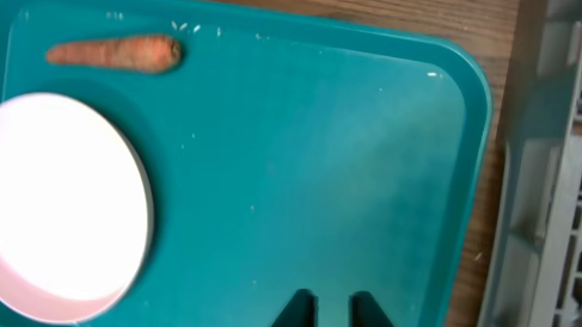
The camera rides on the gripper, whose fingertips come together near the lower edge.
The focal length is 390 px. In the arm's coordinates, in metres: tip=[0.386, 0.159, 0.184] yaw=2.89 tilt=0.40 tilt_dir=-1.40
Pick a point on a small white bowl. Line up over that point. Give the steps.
Small white bowl: pixel (51, 196)
Where the gripper would land: (377, 200)
Offset right in the picture ≈ -0.275 m
Offset up in the picture ≈ -0.004 m
Picture right, in the arm's axes = (cos(yaw), sin(yaw)) = (cos(2.89), sin(2.89)) = (-0.969, 0.249)
Picture up, in the arm's axes = (-sin(yaw), cos(yaw)) = (-0.249, -0.969)
Move = offset right × picture right + offset up × picture up = -0.275 × (-0.969, 0.249) + (-0.004) × (-0.249, -0.969) = (0.267, -0.065) m
Target = tip + move = (0.386, 0.159) + (0.267, -0.065) = (0.653, 0.094) m
Distance to move = √(0.267² + (-0.065)²) = 0.275 m
Lined up already (within 0.02 m)? 0.275 ≥ 0.02, so no
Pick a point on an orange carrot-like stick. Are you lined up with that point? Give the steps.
Orange carrot-like stick: pixel (147, 53)
Where the gripper would land: (377, 200)
Offset right in the picture ≈ -0.163 m
Offset up in the picture ≈ 0.106 m
Picture right, in the arm's axes = (cos(yaw), sin(yaw)) = (cos(2.89), sin(2.89)) = (-0.969, 0.249)
Picture up, in the arm's axes = (-sin(yaw), cos(yaw)) = (-0.249, -0.969)
Move = offset right × picture right + offset up × picture up = -0.163 × (-0.969, 0.249) + 0.106 × (-0.249, -0.969) = (0.132, -0.143) m
Target = tip + move = (0.386, 0.159) + (0.132, -0.143) = (0.518, 0.016) m
Distance to move = √(0.132² + (-0.143)²) = 0.195 m
Lined up (within 0.02 m)? 0.195 ≥ 0.02, so no
